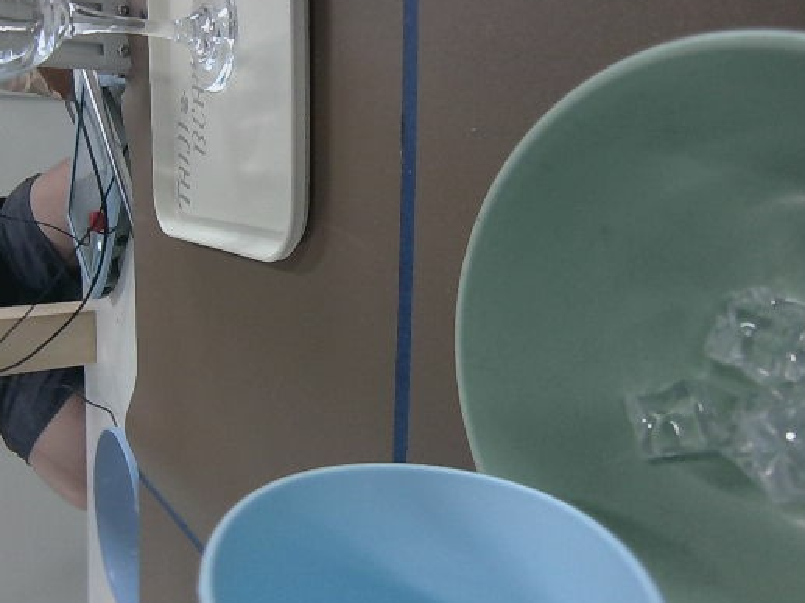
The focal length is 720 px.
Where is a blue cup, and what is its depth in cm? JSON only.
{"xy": [388, 550], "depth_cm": 17.9}
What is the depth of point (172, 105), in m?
0.531
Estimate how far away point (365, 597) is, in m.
0.176
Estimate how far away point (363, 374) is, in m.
0.343
